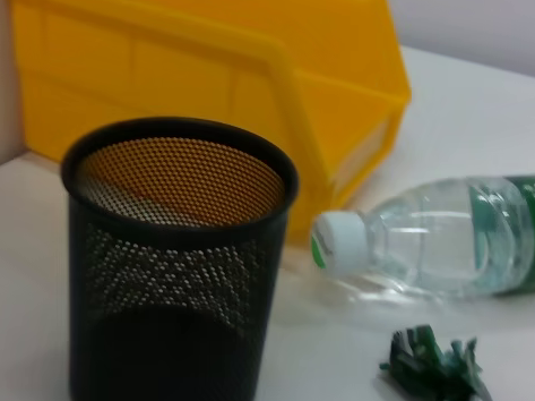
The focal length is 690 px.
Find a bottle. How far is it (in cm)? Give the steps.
Location: (464, 237)
Endpoints: (433, 182), (436, 293)
Apparent size = sqrt((436 - 433)^2 + (293 - 182)^2) = 111 px
True size: about 5.6 cm
Depth = focal length * true size / apparent size = 690 * 5.6 / 111 = 34.8 cm
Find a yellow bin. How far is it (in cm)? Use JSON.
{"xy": [132, 30], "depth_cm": 36.3}
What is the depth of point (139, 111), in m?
0.389
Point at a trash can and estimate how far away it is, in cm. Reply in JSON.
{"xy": [180, 202], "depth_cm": 29.4}
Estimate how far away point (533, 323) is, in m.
0.348
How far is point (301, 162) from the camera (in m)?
0.341
